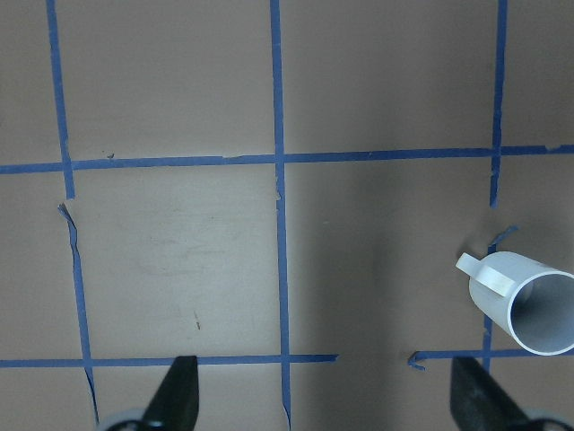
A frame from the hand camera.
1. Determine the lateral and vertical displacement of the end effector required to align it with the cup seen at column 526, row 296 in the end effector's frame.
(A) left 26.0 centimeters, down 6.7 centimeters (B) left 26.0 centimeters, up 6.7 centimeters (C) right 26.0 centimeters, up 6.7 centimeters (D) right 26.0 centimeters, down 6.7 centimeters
(D) right 26.0 centimeters, down 6.7 centimeters
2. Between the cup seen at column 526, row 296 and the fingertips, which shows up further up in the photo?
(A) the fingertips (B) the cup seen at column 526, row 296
(B) the cup seen at column 526, row 296
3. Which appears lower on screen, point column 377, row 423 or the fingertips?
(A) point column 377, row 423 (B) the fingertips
(A) point column 377, row 423
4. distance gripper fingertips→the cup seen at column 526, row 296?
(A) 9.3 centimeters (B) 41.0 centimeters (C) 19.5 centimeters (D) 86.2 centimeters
(B) 41.0 centimeters
